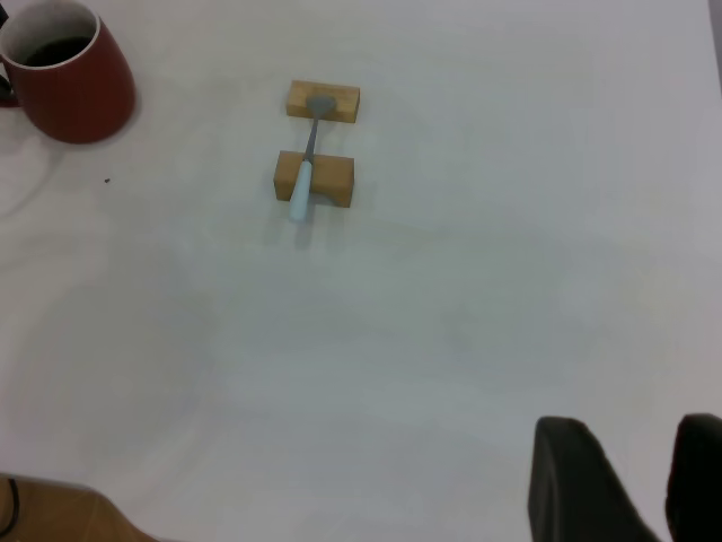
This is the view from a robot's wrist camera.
Measured in 3D, the distance from the counter near (451, 340) to the surface at (542, 236) is 120 millimetres.
From the viewpoint of this photo, the counter near (451, 340) is 505 millimetres away.
The distance from the camera to the surface at (179, 113) is 607 millimetres.
